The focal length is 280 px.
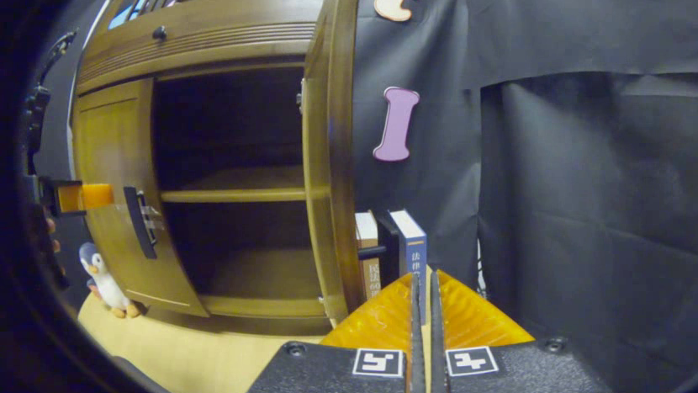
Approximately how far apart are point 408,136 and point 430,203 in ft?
1.16

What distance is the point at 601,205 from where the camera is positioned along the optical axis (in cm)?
41.8

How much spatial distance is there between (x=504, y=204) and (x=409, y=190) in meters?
0.43

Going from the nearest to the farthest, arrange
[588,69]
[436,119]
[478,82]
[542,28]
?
[588,69] < [542,28] < [478,82] < [436,119]

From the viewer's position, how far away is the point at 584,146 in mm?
442

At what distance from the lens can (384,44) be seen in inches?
38.46

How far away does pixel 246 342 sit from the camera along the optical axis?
508 mm

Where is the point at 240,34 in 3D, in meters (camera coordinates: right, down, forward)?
(-0.195, -0.273, 0.333)

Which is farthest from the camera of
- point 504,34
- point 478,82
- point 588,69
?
point 478,82

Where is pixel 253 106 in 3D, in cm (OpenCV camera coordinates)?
(-27.9, -26.8, 68.3)

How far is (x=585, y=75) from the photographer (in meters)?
0.38

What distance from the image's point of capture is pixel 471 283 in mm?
1268

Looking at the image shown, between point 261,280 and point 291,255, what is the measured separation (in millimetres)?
156

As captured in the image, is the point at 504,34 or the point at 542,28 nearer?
the point at 542,28

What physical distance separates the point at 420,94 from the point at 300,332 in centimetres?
107.0

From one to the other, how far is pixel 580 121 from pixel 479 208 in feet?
2.35

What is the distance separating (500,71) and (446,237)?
2.845ft

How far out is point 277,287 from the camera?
599 mm

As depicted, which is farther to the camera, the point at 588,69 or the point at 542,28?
the point at 542,28

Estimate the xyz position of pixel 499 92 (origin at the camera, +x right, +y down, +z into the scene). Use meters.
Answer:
(0.525, -0.426, 0.788)

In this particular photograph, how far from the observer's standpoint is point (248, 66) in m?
0.35

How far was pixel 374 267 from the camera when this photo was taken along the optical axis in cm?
53.9

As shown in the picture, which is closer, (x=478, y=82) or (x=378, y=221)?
(x=378, y=221)
